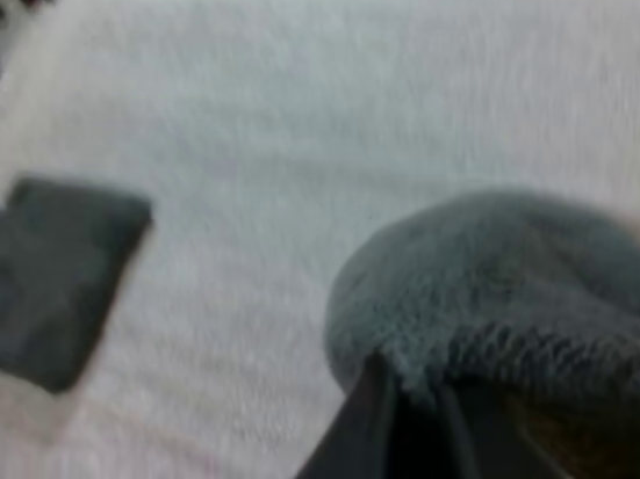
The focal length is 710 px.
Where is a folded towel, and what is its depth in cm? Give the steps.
Location: (64, 277)
Edge pixels: (7, 371), (88, 186)
Apparent size = √((88 - 7)² + (371 - 186)²) = 202 px
Real size ≈ 14.0 cm
Distance = focal length × real size / apparent size = 710 × 14.0 / 202 = 49.2 cm
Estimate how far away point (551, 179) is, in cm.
44.1
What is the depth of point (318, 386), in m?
0.446
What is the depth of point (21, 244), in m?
0.516
